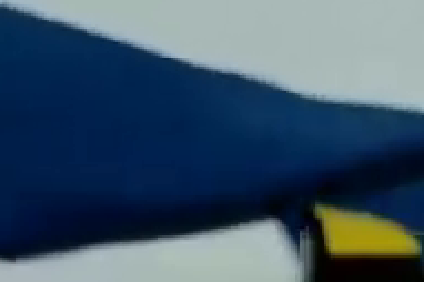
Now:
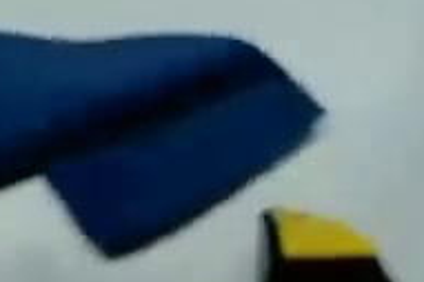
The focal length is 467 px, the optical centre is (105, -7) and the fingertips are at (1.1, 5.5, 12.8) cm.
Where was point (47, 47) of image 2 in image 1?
[299, 103]
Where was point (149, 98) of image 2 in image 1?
[375, 166]
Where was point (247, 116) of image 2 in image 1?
out of view
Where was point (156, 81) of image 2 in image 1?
[387, 151]
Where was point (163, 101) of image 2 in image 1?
[384, 169]
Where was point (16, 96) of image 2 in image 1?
[261, 146]
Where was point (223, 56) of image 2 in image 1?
out of view
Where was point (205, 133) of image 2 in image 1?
[418, 203]
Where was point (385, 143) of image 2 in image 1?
out of view
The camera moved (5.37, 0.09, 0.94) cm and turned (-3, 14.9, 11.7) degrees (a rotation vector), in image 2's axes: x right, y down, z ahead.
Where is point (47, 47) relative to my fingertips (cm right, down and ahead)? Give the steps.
Same point in image 1: (299, 103)
Lens distortion: too large to triangulate
Depth by eye ≈ 17.7 cm
Right of the camera = (x − centre x) × depth ÷ focal length = (47 − 105) × 17.7 ÷ 467 = -2.2 cm
Down from the camera = (y − centre y) × depth ÷ focal length = (47 − (-7)) × 17.7 ÷ 467 = 2.0 cm
From the fingertips = (right, down, depth) − fingertips = (-2.2, 2.0, 17.7) − (1.1, 5.5, 12.8) = (-3.3, -3.5, 4.9) cm
Is that point where the fingertips would close? no
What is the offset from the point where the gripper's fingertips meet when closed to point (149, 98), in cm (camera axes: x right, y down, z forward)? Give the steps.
Same point in image 1: (375, 166)
Lens distortion: too large to triangulate
Depth by eye ≈ 15.5 cm
Right of the camera = (x − centre x) × depth ÷ focal length = (149 − 105) × 15.5 ÷ 467 = 1.5 cm
Down from the camera = (y − centre y) × depth ÷ focal length = (98 − (-7)) × 15.5 ÷ 467 = 3.5 cm
From the fingertips = (right, down, depth) − fingertips = (1.5, 3.5, 15.5) − (1.1, 5.5, 12.8) = (0.4, -2.0, 2.7) cm
Is that point where the fingertips would close? no
